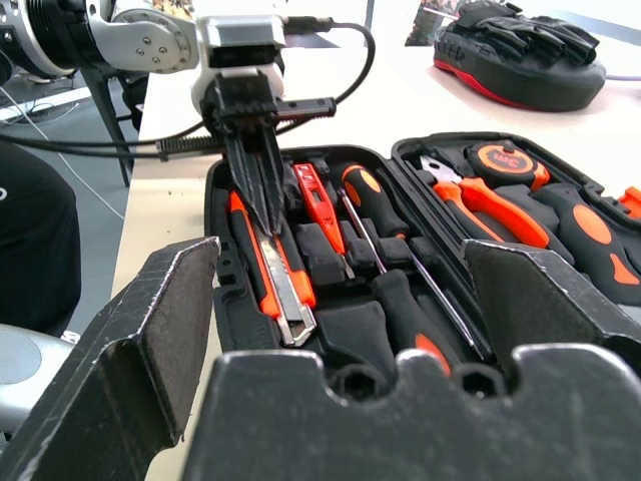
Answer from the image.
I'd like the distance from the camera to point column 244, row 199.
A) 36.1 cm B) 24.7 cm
B
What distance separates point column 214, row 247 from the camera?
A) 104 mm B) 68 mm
A
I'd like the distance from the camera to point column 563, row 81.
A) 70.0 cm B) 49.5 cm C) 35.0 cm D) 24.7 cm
B
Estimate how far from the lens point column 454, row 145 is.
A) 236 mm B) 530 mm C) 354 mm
C
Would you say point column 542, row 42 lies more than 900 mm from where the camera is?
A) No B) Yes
A
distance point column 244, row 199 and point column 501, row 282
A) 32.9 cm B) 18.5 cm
B
